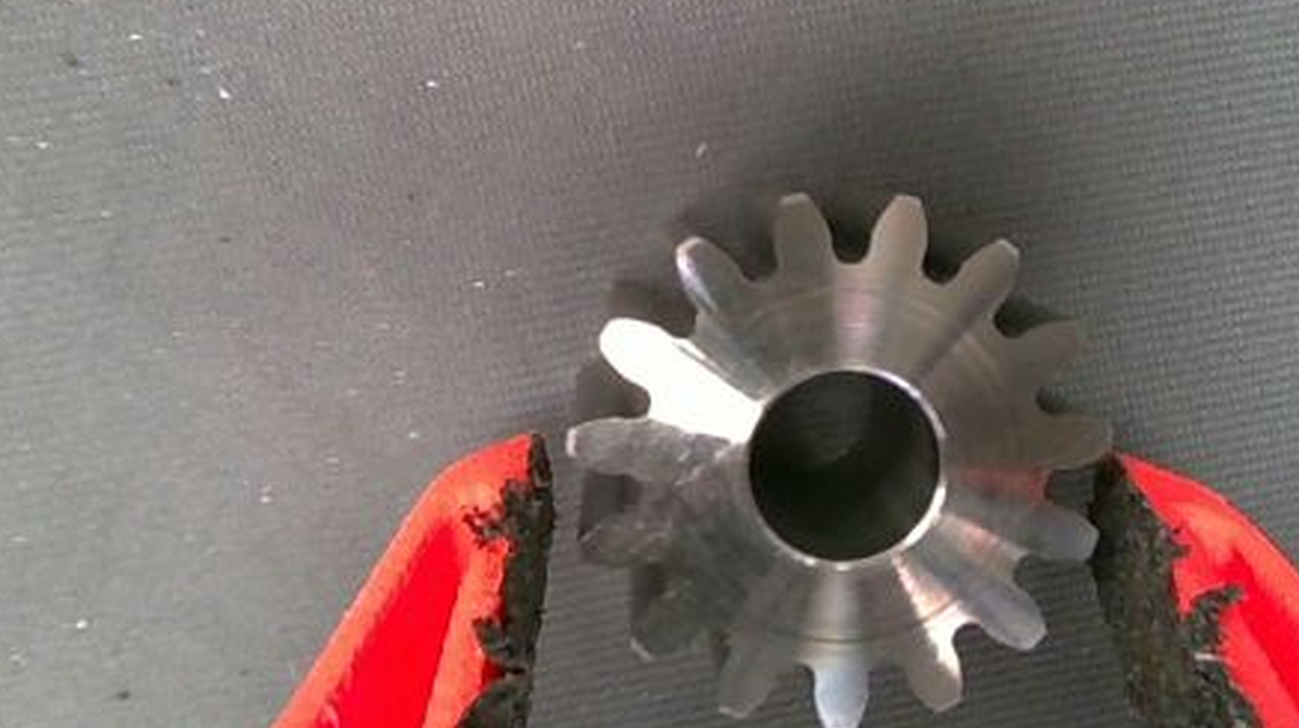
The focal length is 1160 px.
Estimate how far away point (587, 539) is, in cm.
9.0
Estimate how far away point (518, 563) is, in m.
0.08
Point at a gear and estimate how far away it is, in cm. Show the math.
Position in the image: (836, 462)
Opposite edges: (580, 540), (1038, 401)
Size in pixels = sqrt((1038 - 580)^2 + (540 - 401)^2) = 479 px
Actual size ≈ 3.8 cm
Depth = focal length * actual size / size in pixels = 1160 * 3.8 / 479 = 9.2 cm
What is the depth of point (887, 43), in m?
0.11
